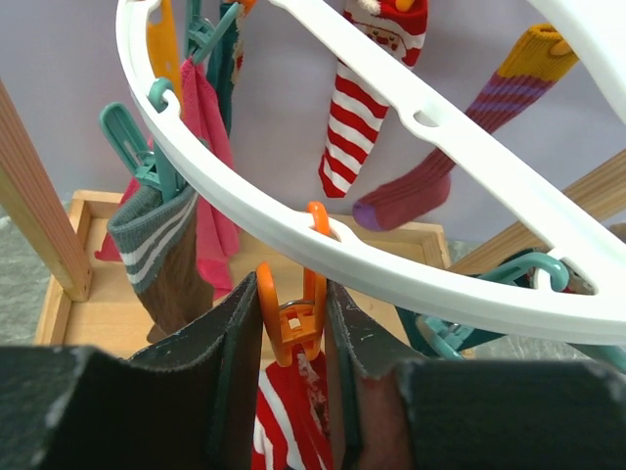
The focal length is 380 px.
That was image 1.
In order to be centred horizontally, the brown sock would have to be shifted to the right.
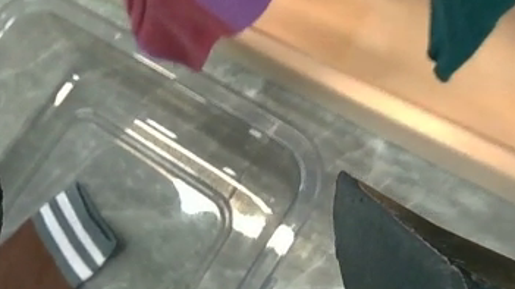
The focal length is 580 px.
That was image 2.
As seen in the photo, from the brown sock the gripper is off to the right.
